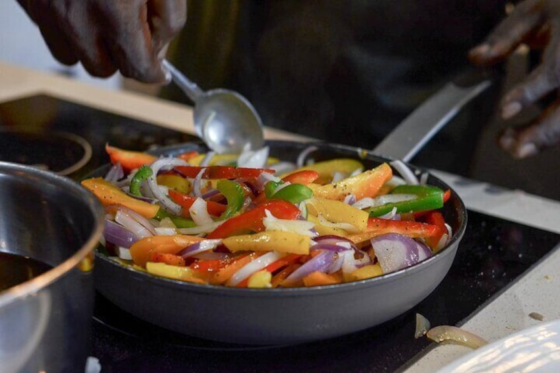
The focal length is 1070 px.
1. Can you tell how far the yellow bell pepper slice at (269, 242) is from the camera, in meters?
roughly 0.73 meters
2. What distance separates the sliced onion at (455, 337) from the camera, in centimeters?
roughly 77 centimeters
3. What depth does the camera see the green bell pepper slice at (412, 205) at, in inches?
roughly 33 inches
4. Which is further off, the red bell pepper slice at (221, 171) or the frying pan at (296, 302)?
the red bell pepper slice
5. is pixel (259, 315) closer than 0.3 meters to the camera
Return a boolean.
false
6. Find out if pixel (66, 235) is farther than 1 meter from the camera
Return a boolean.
false
